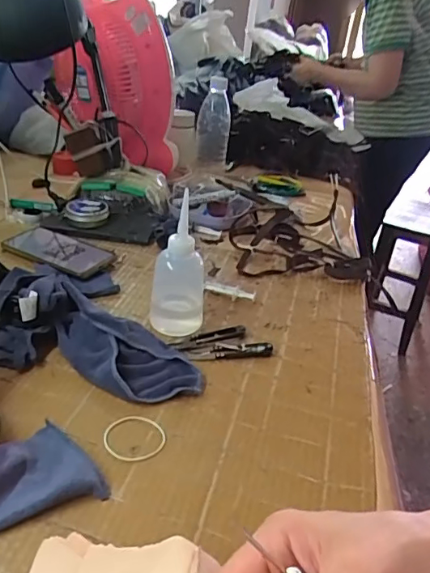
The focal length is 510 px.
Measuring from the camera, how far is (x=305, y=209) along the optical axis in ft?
3.577

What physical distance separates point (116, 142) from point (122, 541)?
0.680 meters

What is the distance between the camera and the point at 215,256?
2.657ft

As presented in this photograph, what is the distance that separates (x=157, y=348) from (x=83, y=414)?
0.396 feet

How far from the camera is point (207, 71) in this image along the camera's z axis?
2024mm

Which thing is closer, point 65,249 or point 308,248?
point 65,249

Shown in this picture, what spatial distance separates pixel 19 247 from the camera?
744 millimetres

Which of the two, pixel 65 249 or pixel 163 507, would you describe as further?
pixel 65 249

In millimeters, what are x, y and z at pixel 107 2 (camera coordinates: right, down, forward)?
(-222, -587, 1054)

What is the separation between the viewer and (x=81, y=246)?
2.515 ft

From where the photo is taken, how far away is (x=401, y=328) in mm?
2145

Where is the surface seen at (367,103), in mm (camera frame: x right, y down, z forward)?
(491, -590, 1677)

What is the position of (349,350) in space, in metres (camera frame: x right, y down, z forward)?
(0.162, 0.077, 0.624)

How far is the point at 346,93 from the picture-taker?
1732mm

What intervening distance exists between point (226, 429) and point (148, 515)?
0.396 ft

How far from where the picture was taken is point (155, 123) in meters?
1.079

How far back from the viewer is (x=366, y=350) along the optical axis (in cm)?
63.2

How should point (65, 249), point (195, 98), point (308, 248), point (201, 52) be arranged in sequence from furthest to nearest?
point (201, 52) > point (195, 98) > point (308, 248) > point (65, 249)

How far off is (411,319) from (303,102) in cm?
94.4

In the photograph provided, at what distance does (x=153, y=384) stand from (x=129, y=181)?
0.469 m

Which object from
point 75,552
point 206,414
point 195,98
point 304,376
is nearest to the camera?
point 75,552

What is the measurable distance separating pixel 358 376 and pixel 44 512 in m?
0.358

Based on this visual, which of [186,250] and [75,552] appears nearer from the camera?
[75,552]
